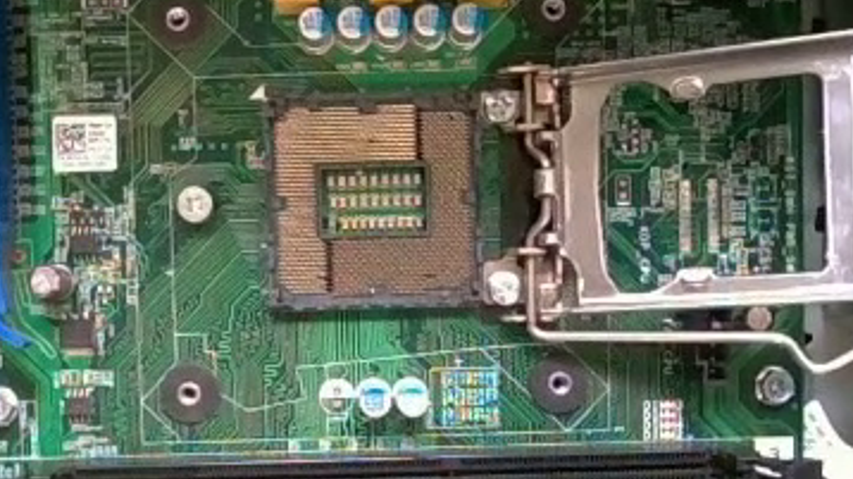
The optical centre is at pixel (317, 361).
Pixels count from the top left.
camera frame is x right, y up, z forward. where is the open CPU socket, in cm?
Answer: (1.2, 3.0, 18.9)
